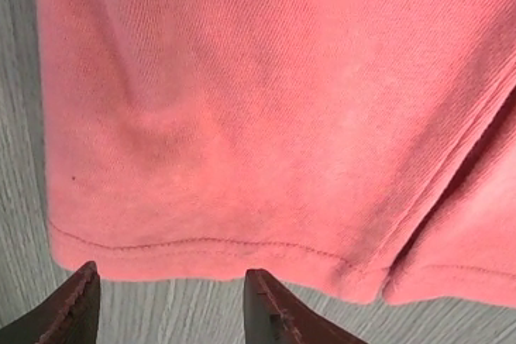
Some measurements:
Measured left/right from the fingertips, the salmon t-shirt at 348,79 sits 2 inches right.
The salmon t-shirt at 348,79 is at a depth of 6 inches.
